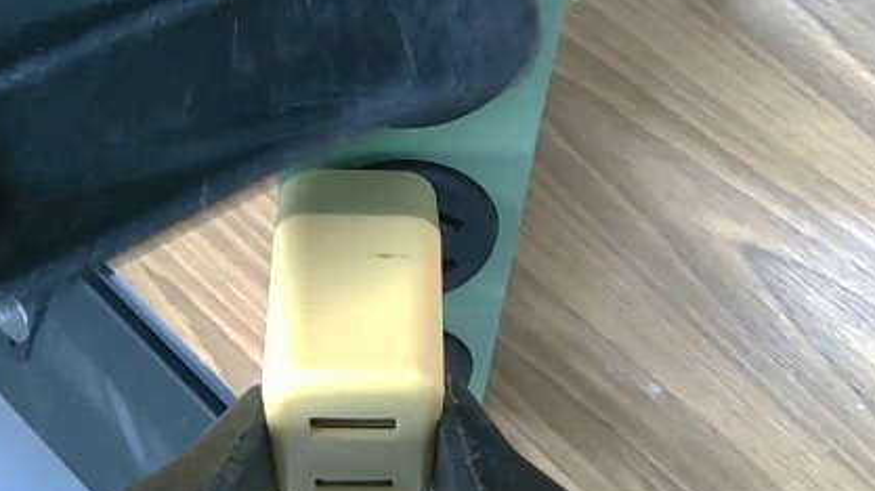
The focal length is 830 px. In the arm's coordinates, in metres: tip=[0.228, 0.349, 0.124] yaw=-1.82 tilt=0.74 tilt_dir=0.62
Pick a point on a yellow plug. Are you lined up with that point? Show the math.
Yellow plug: pixel (353, 359)
Going straight down, the gripper lands at: (466, 321)
Error right in the image ≈ 0.014 m (measured parallel to the ground, though from here the point appears left of the landing spot)
Error up in the image ≈ 0.020 m (measured parallel to the ground, though from here the point appears below the landing spot)
Image right, in the arm's axes = (cos(yaw), sin(yaw)) = (cos(-1.82), sin(-1.82)) = (-0.247, -0.969)
Image up, in the arm's axes = (-sin(yaw), cos(yaw)) = (0.969, -0.247)
Move = error right · image right + error up · image up = 0.014 · (-0.247, -0.969) + 0.020 · (0.969, -0.247) = (0.016, -0.019) m
New position = tip + move = (0.228, 0.349) + (0.016, -0.019) = (0.244, 0.330) m
Distance to move = √(0.016² + (-0.019)²) = 0.025 m
Lined up (within 0.02 m)? 0.025 ≥ 0.02, so no
